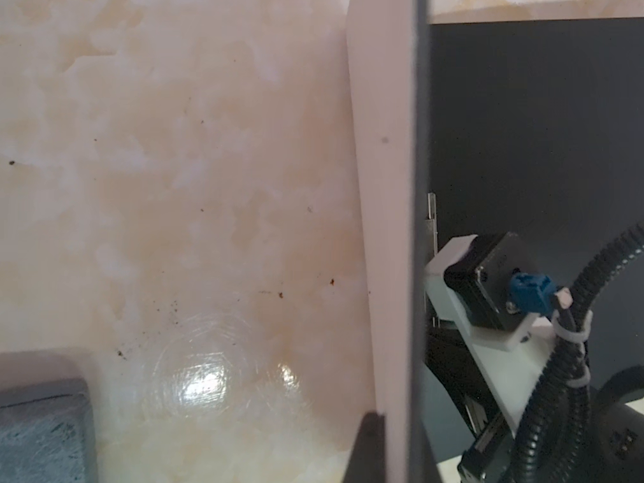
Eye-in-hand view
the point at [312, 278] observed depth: 28.9 centimetres
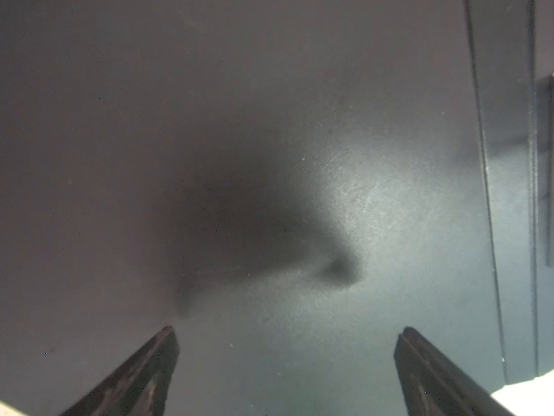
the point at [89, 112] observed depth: 7.3 centimetres
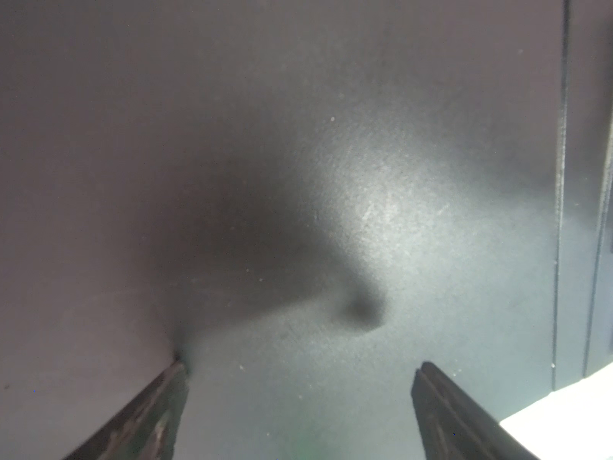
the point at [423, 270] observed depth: 10.3 centimetres
